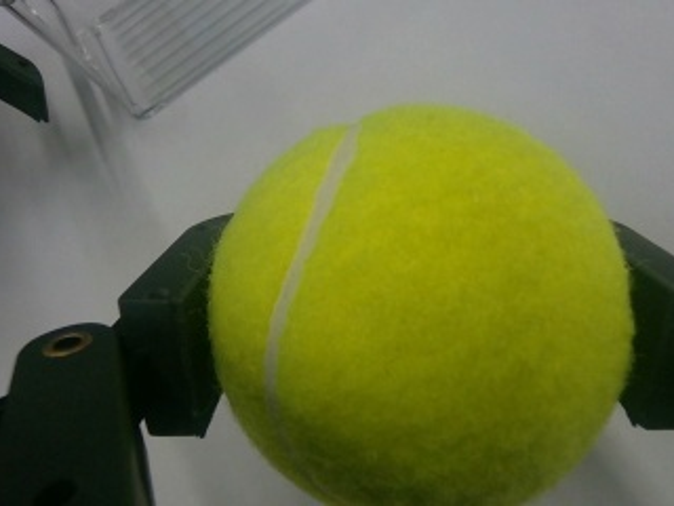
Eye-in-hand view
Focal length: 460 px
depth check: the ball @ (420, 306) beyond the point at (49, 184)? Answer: no
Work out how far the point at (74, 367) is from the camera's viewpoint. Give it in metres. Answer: 0.068 m
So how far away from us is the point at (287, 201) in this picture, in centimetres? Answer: 6.6 cm
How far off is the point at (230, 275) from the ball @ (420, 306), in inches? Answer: 1.1 in
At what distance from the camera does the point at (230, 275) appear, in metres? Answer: 0.068 m
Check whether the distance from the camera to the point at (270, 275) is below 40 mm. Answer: no
